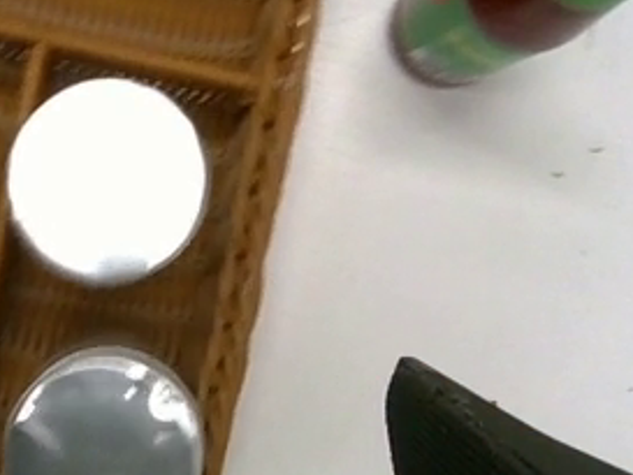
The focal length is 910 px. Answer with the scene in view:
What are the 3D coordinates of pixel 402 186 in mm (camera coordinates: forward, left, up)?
(440, -38, 23)

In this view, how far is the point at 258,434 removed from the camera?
0.42 m

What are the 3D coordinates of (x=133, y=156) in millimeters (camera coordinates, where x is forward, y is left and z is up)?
(255, 52, 23)

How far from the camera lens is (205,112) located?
411 millimetres

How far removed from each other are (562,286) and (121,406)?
0.879 ft

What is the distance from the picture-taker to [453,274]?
1.462 ft

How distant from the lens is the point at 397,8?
42.8 centimetres

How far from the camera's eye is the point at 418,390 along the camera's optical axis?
0.14m

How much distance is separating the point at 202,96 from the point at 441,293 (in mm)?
148

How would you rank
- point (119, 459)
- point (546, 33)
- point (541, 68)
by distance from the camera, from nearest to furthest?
point (119, 459)
point (546, 33)
point (541, 68)

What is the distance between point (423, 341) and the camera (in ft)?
1.45

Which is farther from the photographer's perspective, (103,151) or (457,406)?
(103,151)

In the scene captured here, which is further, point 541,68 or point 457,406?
point 541,68

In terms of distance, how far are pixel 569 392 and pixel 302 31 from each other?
22.1 cm

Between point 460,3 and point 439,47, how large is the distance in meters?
0.04

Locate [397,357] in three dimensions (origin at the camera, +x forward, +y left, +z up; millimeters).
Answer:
(439, -37, -57)

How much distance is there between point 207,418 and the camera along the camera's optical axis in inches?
14.11

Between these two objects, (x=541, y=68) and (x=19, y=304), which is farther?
(x=541, y=68)

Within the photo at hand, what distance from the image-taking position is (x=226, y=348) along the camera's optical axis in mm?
360

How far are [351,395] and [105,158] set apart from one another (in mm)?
219

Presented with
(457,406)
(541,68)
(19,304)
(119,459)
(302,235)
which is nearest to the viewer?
(457,406)

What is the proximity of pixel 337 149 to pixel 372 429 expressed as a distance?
5.23 inches

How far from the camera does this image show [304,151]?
429 mm
